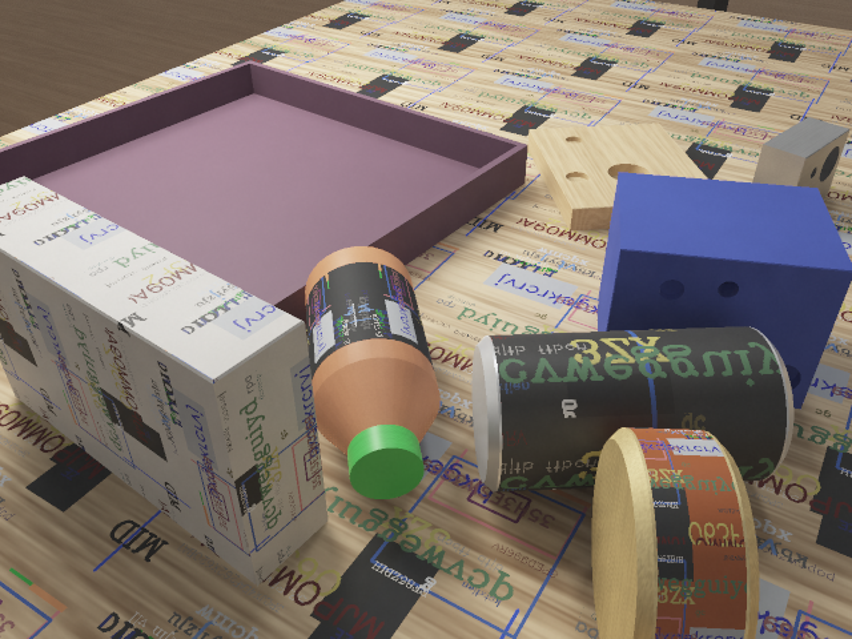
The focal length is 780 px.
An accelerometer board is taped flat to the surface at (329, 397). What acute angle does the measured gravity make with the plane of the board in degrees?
29 degrees
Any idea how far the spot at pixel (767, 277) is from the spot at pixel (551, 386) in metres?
0.12 meters
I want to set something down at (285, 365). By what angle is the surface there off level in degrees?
90 degrees
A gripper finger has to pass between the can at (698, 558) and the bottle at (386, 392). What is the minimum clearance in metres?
0.07 meters
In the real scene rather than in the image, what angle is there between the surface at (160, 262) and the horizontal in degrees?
0 degrees
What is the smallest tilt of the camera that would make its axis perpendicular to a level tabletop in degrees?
53 degrees
